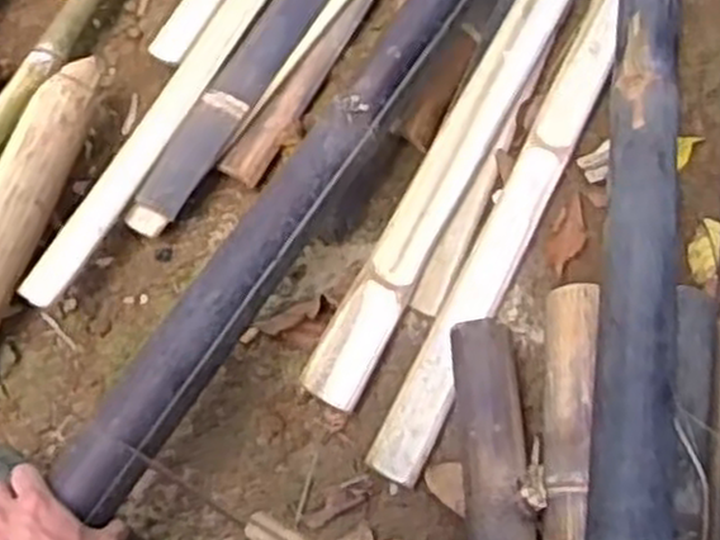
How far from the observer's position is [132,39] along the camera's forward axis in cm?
104.0

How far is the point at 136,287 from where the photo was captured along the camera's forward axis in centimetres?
90.9

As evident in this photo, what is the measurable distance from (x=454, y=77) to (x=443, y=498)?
0.464 m

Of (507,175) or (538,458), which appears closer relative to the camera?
(538,458)

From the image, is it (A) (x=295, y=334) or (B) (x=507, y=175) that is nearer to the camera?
(A) (x=295, y=334)

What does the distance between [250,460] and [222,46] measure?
1.499ft

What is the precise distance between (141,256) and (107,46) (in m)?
0.274

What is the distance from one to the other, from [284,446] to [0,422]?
27.0cm

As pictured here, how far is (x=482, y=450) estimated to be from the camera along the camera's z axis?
2.573ft

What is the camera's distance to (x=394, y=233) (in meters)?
0.915

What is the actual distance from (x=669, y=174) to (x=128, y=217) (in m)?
0.526

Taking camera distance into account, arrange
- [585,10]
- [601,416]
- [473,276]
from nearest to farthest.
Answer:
[601,416], [473,276], [585,10]

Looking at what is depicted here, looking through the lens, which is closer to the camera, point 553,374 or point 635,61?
point 553,374

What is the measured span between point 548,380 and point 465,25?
1.397 ft

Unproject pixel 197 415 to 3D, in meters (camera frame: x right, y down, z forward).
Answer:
(-0.154, 0.137, 0.851)

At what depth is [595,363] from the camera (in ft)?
2.597

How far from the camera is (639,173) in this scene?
853 mm

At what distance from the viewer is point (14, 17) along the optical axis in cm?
106.9

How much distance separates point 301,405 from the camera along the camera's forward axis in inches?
33.54

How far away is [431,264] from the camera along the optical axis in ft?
2.987

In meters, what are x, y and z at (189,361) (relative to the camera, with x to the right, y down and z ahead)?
(-0.135, 0.073, 0.719)

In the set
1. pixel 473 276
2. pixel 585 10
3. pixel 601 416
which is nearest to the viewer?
pixel 601 416

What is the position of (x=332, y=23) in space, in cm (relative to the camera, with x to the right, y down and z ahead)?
(-3.0, -27.4, 102.7)
